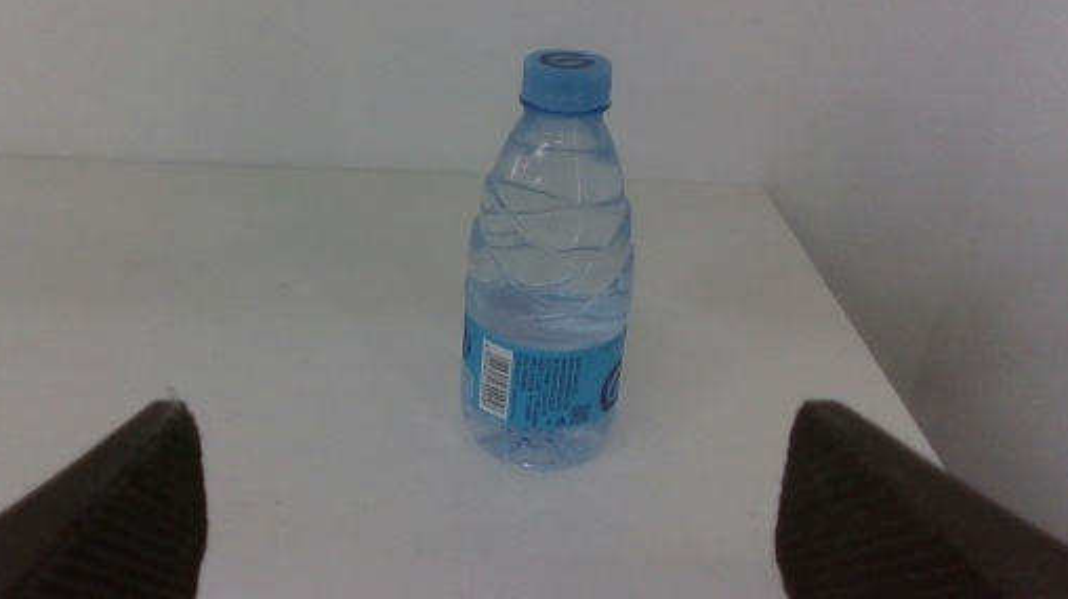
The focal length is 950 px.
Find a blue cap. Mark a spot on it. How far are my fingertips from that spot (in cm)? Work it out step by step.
Where the fingertips would meet: pixel (488, 482), depth ≈ 11.9 cm
Blue cap: pixel (566, 74), depth ≈ 32.6 cm
Ahead = object depth - fingertip depth = 32.6 - 11.9 = 20.7 cm
Right of the fingertips ≈ 4.0 cm
Down from the fingertips ≈ -8.4 cm
Total distance = √(ahead² + right² + down²) = √(20.7² + 4.0² + (-8.4)²) = 22.7 cm
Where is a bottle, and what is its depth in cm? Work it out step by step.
Location: (553, 255)
Opposite edges: (541, 468), (557, 52)
Span in the image = √((557 - 541)² + (468 - 52)²) = 416 px
True span ≈ 16.4 cm
Depth = focal length · true span / span in the image = 950 · 16.4 / 416 = 37.5 cm
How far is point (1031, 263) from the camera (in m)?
0.556
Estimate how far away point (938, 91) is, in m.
0.606
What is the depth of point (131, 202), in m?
0.594
